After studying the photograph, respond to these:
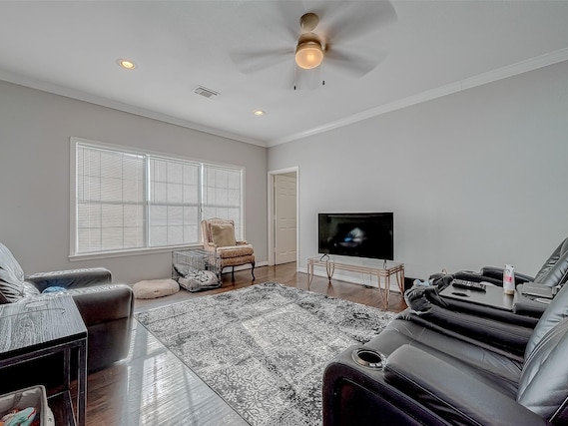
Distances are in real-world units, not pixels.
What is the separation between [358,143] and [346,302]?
2.61 m

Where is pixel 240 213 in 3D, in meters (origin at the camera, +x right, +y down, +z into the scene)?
(-0.97, 0.02, 5.46)

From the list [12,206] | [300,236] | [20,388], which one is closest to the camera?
[20,388]

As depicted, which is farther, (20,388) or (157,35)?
(157,35)

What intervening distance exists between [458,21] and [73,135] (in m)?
4.62

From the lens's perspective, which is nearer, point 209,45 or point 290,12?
point 290,12

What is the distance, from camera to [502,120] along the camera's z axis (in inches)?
120

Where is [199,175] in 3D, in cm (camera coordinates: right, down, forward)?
(-166, -74, 483)

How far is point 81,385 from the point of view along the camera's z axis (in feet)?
3.91

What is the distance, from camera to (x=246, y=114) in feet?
13.8

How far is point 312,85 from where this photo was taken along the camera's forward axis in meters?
2.75

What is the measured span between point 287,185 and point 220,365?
4725mm

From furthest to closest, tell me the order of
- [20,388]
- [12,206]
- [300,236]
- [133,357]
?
[300,236] > [12,206] > [133,357] > [20,388]

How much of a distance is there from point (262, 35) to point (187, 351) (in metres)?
2.91

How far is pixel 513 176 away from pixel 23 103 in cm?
596

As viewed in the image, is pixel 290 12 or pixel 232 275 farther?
pixel 232 275

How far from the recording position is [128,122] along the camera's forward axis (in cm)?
390

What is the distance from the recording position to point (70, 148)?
3.37 meters

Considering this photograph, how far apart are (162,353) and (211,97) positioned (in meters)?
3.22

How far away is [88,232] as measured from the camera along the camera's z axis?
11.7 ft

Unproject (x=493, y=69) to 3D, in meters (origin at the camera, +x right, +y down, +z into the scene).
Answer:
(2.43, -1.67, 2.97)

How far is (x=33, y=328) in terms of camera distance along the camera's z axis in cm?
114

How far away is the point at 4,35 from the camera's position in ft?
7.49
